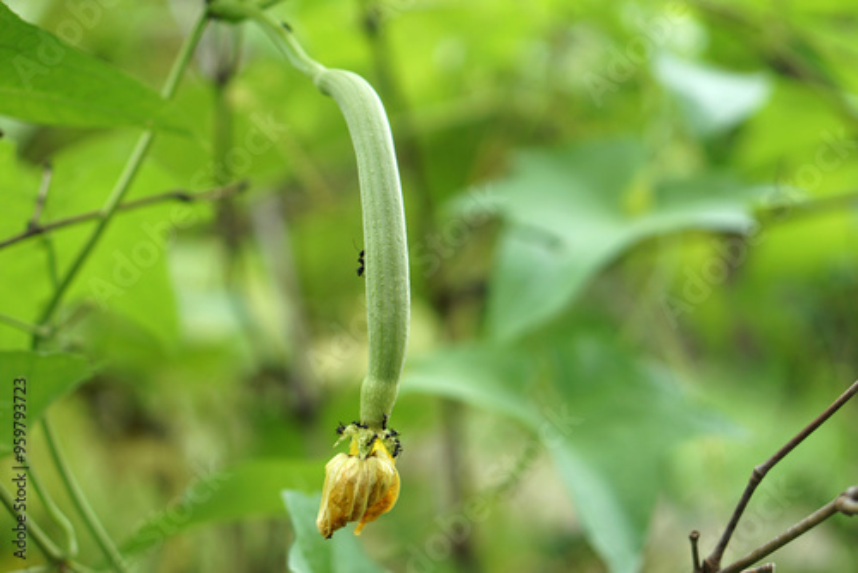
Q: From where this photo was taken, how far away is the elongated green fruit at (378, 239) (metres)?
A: 0.290 m
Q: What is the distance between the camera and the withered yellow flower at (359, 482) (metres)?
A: 0.302 m
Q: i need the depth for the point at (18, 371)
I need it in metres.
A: 0.361 m
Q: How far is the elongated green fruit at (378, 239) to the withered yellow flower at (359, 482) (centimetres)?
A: 6.0 cm
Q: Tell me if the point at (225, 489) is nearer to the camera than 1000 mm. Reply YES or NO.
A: YES
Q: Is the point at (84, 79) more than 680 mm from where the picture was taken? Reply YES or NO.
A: NO
